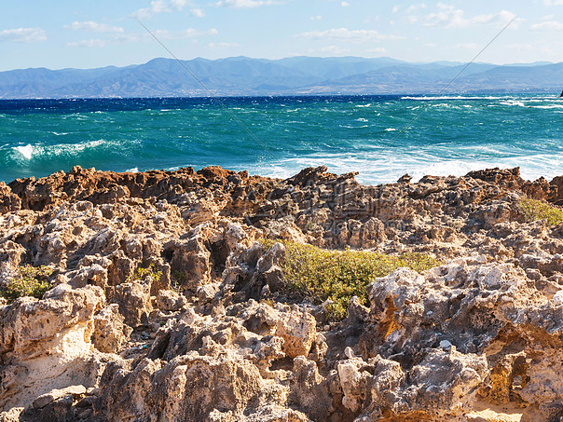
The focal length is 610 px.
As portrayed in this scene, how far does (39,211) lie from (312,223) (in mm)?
6226

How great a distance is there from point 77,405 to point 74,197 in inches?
332

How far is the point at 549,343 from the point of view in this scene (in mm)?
4310

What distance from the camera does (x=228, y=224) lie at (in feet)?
29.0

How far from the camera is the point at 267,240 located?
8373 mm

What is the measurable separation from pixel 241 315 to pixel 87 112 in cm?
6397

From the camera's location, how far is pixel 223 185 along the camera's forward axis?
1277 cm

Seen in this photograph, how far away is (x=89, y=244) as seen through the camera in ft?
26.9

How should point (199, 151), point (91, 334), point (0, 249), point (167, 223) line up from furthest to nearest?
point (199, 151), point (167, 223), point (0, 249), point (91, 334)

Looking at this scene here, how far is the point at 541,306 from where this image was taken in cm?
437

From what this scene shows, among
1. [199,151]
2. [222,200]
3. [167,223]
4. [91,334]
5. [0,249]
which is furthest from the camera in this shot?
[199,151]

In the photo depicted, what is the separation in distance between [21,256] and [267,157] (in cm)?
2174

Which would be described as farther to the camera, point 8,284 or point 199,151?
point 199,151

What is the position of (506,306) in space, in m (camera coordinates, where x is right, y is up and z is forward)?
(1.68, -0.71, 4.47)

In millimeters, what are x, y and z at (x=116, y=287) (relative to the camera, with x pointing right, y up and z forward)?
(-1888, -880, 7205)

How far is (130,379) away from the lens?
488 cm

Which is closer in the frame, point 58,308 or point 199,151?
point 58,308

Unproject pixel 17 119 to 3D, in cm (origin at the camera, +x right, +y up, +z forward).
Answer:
(-2212, 768, 5307)

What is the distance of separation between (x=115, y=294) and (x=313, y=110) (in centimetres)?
6045

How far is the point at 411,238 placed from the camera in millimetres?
9296

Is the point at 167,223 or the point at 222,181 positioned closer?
the point at 167,223

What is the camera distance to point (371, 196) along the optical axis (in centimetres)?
1072

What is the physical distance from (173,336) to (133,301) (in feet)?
6.26
